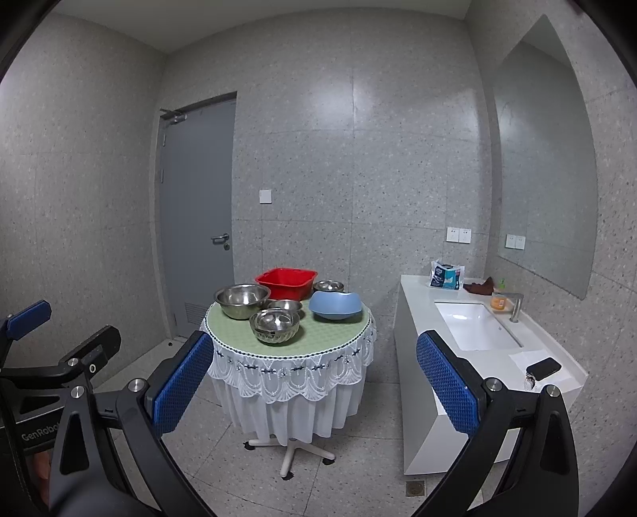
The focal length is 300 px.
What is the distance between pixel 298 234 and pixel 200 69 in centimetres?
146.1

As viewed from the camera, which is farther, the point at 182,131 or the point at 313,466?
the point at 182,131

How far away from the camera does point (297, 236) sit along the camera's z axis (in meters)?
1.732

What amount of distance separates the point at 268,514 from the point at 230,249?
1.612m

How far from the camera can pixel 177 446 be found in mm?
1217

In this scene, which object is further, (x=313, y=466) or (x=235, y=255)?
(x=235, y=255)

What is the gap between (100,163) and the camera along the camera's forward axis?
1.358 m

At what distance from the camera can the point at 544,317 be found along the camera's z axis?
0.882m

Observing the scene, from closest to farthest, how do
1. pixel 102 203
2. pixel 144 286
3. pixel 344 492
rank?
pixel 344 492, pixel 102 203, pixel 144 286

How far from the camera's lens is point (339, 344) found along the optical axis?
72.9cm

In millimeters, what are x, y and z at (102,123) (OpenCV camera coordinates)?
(-1428, -996, 1265)

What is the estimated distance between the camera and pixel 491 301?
1.267m

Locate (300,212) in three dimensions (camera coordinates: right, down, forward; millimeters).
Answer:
(-105, -363, 1687)

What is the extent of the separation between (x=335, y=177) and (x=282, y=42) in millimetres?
1027

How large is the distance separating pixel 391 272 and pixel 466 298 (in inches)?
19.17

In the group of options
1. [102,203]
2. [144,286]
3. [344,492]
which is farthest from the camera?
[144,286]

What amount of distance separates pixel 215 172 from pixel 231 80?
0.669 metres

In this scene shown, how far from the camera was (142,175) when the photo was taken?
176.6 cm

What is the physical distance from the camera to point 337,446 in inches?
52.41

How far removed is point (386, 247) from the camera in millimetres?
1634

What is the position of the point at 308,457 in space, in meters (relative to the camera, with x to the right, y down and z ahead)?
(-0.047, 0.963, 1.259)

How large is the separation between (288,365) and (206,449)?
1.088 m

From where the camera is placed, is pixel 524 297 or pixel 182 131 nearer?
pixel 524 297
